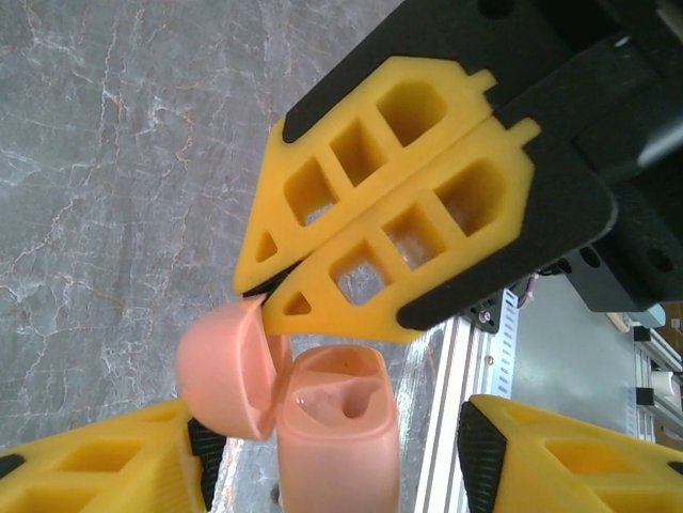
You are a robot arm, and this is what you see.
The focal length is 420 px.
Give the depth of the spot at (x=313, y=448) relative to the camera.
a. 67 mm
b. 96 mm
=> a
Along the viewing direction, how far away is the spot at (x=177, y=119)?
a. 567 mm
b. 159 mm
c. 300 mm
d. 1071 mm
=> c
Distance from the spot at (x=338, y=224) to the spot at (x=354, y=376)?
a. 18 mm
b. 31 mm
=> b
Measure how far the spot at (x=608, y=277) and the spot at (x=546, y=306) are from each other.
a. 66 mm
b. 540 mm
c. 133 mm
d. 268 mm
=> b
